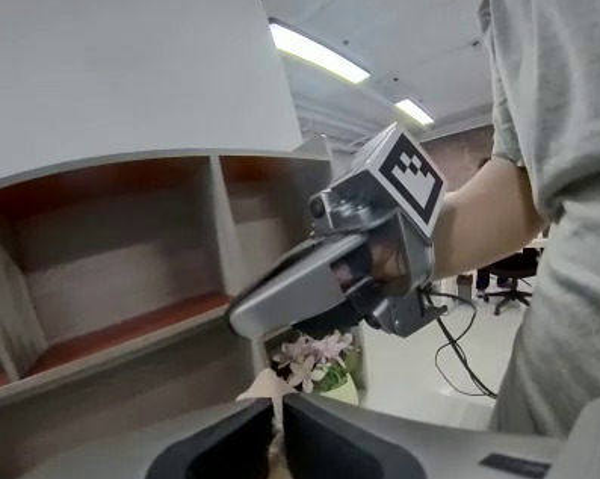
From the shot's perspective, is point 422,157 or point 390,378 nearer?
point 422,157

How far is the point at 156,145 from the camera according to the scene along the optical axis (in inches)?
14.35

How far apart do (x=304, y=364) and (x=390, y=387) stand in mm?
303

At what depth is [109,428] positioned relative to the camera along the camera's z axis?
0.212 metres

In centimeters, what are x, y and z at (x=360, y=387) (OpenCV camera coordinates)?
(16.2, 35.8, 48.9)

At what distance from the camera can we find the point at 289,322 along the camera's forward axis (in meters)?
0.136

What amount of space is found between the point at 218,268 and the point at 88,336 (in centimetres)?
23.2

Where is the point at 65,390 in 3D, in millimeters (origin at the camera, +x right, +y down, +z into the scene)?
(-350, 216, 185)

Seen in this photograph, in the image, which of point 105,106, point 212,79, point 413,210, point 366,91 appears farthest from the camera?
point 366,91

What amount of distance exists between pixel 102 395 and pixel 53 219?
29.2 cm

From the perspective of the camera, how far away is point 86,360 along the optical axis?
0.156 m

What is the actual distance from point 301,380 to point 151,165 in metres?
0.430

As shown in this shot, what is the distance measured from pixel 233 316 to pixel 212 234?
23.7cm

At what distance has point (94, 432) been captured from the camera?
0.193m

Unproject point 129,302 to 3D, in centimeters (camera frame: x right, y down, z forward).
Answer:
(-27.4, 9.5, 29.3)

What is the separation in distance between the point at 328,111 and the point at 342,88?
55.8cm

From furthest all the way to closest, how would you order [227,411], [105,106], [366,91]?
1. [366,91]
2. [105,106]
3. [227,411]

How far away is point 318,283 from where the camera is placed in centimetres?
13.6

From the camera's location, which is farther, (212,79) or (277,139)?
(277,139)

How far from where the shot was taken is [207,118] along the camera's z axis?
44.3 cm

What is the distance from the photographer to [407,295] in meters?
0.151

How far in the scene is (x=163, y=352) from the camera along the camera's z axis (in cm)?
30.9
